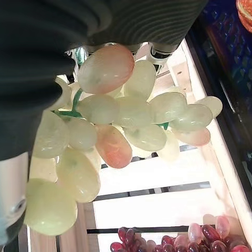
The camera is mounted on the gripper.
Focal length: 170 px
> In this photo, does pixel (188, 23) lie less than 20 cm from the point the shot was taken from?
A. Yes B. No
A. Yes
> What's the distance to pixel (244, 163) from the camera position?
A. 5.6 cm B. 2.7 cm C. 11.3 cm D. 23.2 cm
D. 23.2 cm
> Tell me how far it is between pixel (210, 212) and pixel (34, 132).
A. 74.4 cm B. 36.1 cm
B. 36.1 cm
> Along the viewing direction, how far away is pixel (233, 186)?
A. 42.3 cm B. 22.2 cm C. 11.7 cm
B. 22.2 cm
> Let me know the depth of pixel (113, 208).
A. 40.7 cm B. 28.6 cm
A. 40.7 cm
